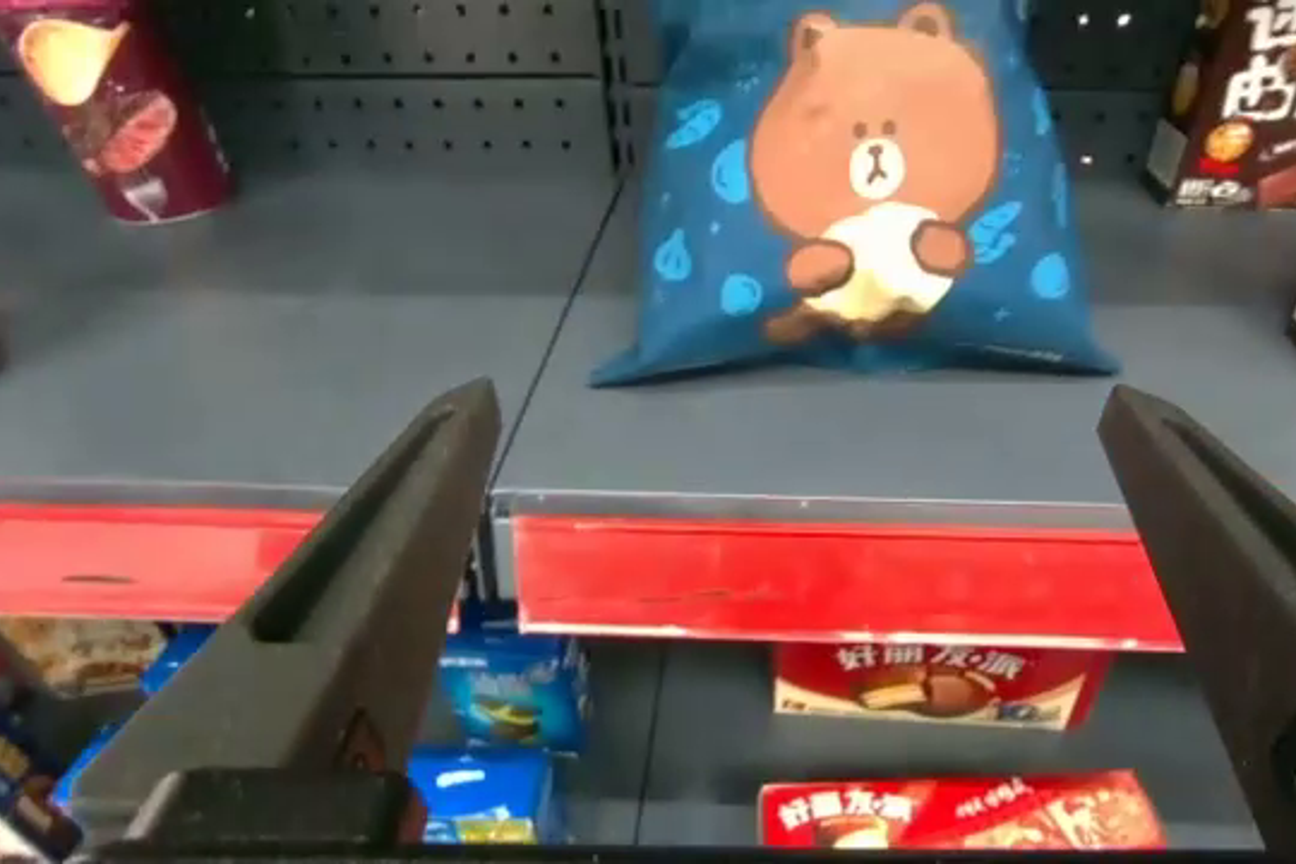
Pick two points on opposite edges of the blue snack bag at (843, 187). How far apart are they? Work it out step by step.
Physical span ≈ 14.2 cm
Edges: (645, 191), (1070, 183)
Apparent span = √((1070 − 645)² + (191 − 183)²) = 425 px
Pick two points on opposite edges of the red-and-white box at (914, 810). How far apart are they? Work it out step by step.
Physical span ≈ 23.5 cm
Edges: (762, 810), (1153, 810)
Apparent span = 1153 − 762 = 391 px
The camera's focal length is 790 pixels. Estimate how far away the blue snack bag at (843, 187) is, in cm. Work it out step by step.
Distance = focal length × physical span / apparent span = 790 × 14.2 / 425 = 26.4 cm
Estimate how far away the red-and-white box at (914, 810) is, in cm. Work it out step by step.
Distance = focal length × physical span / apparent span = 790 × 23.5 / 391 = 47.5 cm
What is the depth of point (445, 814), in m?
0.469
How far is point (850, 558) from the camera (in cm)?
25.0
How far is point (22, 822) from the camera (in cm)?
54.1
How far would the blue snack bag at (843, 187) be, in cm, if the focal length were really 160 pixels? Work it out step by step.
Distance = focal length × physical span / apparent span = 160 × 14.2 / 425 = 5.3 cm
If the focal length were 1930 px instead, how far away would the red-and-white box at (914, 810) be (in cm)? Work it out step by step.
Distance = focal length × physical span / apparent span = 1930 × 23.5 / 391 = 116.0 cm
